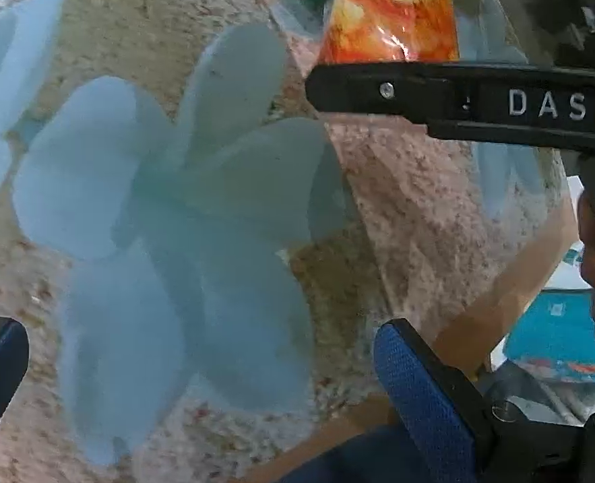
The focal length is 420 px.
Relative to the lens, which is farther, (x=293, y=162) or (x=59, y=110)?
(x=293, y=162)

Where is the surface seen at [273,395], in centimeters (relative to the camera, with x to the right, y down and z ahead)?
(-1.0, 8.4, 21.7)

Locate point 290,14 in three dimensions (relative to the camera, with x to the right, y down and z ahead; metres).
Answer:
(0.001, -0.140, 0.231)

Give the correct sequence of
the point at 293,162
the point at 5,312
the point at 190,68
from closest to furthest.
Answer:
1. the point at 5,312
2. the point at 190,68
3. the point at 293,162

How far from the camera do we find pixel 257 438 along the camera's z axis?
0.212 meters

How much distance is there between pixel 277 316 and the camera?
0.219 m

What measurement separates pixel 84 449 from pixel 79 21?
220mm

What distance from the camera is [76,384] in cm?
16.7

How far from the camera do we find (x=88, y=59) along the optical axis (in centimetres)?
17.1

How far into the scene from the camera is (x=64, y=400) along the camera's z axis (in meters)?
0.163

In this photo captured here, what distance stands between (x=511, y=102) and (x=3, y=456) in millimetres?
250

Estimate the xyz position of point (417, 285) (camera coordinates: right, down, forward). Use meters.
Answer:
(0.082, 0.030, 0.271)

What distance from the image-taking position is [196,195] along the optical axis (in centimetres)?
19.8

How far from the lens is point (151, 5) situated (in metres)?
0.188

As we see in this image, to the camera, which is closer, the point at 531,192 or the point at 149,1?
the point at 149,1

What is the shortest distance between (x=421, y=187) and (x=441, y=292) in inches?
2.95

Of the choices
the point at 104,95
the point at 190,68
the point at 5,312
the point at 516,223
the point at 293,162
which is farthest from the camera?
the point at 516,223

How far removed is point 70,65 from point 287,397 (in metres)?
0.211

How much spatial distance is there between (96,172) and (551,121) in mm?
182

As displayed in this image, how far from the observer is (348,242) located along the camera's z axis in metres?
0.243

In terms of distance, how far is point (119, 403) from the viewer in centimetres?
17.7

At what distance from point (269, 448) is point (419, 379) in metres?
0.155
